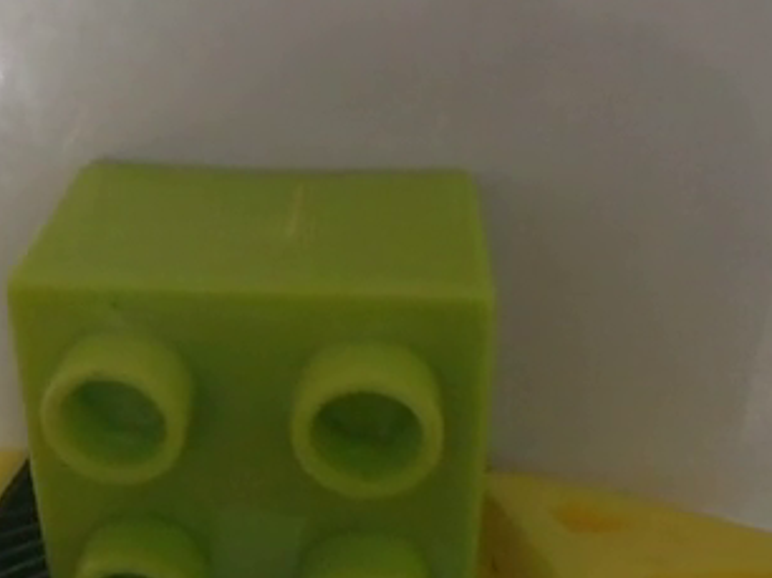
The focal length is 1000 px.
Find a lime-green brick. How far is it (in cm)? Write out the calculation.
Location: (256, 352)
Edge pixels: (34, 456), (483, 456)
Apparent size = 483 − 34 = 449 px
True size ≈ 3.2 cm
Distance = focal length × true size / apparent size = 1000 × 3.2 / 449 = 7.1 cm
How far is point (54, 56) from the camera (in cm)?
7.8
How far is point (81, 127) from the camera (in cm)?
8.0
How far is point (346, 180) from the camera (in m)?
0.077
